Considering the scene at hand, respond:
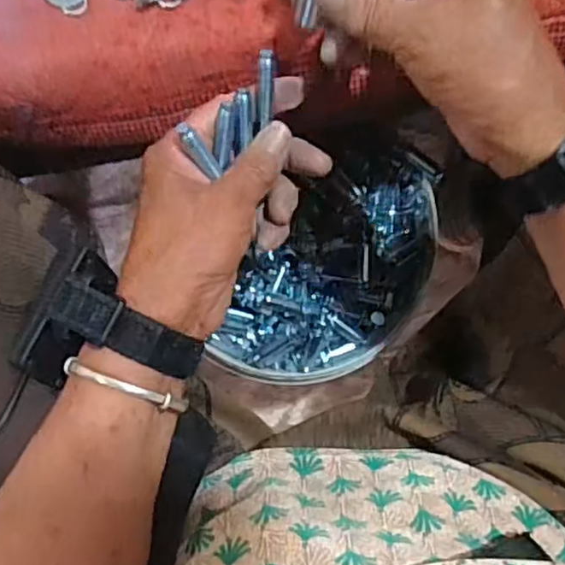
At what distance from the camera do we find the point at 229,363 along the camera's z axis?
22.83 inches

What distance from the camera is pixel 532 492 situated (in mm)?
368

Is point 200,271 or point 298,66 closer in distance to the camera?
point 200,271

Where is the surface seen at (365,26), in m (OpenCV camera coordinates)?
(0.037, -0.110, 0.305)

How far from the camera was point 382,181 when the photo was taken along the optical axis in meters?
0.58

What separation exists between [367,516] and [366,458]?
2.09 inches

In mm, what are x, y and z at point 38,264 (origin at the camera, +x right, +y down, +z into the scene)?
(-128, -7, 359)

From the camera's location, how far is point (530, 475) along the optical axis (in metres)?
0.38

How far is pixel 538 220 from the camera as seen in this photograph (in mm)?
323

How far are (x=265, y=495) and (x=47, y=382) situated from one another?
0.423ft

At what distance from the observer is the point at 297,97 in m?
0.36

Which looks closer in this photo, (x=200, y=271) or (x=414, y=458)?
(x=200, y=271)

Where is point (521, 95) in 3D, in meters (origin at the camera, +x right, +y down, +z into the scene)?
(0.103, -0.079, 0.290)

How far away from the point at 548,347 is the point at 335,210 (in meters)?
0.23

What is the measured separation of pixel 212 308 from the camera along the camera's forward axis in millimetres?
338

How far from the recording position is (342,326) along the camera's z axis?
1.961ft

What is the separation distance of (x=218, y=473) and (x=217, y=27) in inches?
9.84

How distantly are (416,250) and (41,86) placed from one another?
0.34 m

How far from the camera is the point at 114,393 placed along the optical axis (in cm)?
31.3

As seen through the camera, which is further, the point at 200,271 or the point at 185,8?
the point at 185,8

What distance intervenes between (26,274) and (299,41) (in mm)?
188
